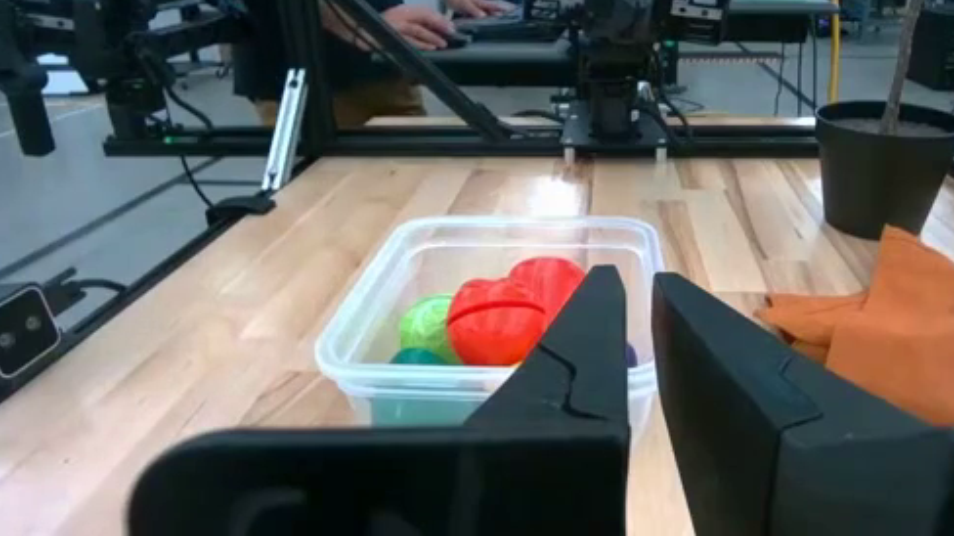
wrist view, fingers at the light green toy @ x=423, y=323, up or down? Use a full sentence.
To point straight at the light green toy @ x=423, y=323, the robot's hand shifts in its camera picture down.

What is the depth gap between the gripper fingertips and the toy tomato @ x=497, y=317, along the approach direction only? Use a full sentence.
For the fingertips to be even with the toy tomato @ x=497, y=317, the arm must advance 18.5 cm.

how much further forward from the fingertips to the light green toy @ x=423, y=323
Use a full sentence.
Along the gripper's pointing direction, the light green toy @ x=423, y=323 lies ahead of the fingertips by 21.0 cm.

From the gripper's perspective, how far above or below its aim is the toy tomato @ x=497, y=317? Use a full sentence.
The vertical component of the toy tomato @ x=497, y=317's offset from the gripper axis, in the wrist image, is 11.8 cm down.

